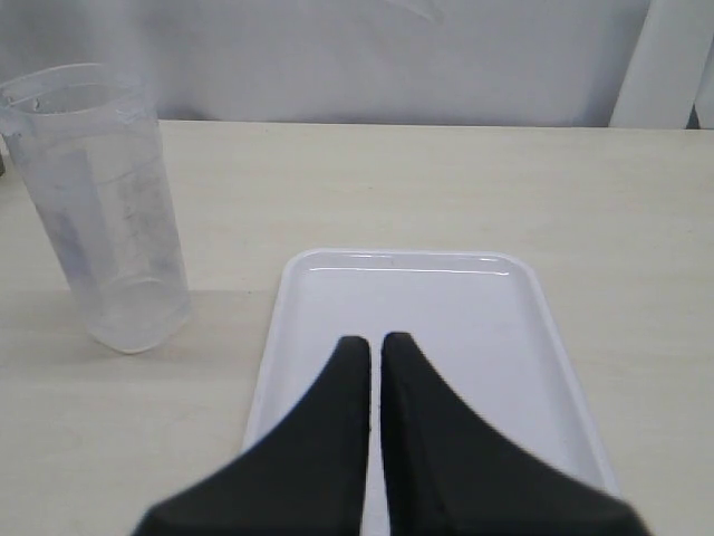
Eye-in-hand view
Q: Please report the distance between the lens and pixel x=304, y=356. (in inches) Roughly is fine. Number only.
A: 15
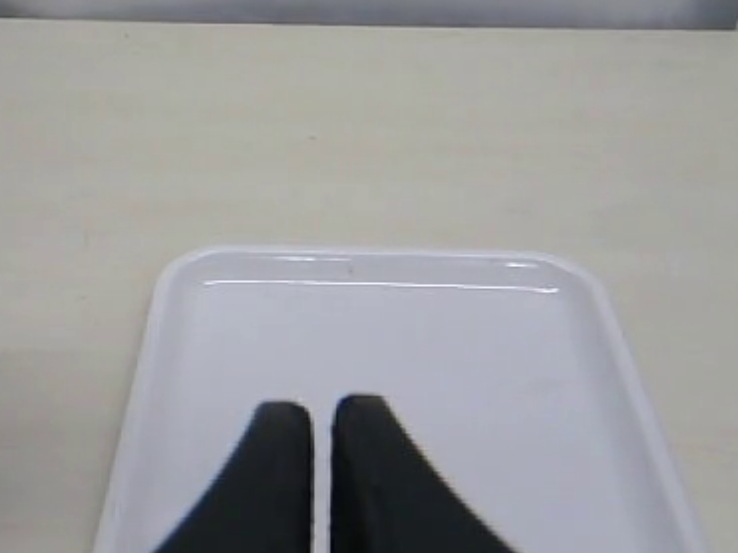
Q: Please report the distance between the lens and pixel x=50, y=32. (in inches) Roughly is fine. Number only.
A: 25
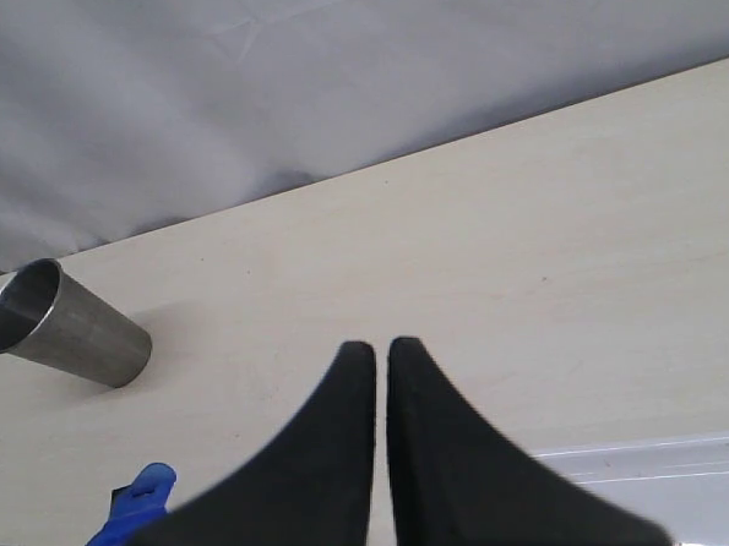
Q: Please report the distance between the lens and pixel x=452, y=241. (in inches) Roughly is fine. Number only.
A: 20
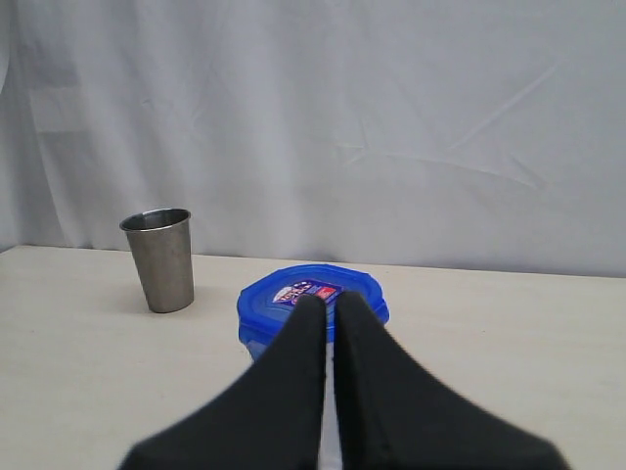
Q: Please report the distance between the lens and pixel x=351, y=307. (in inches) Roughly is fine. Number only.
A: 4
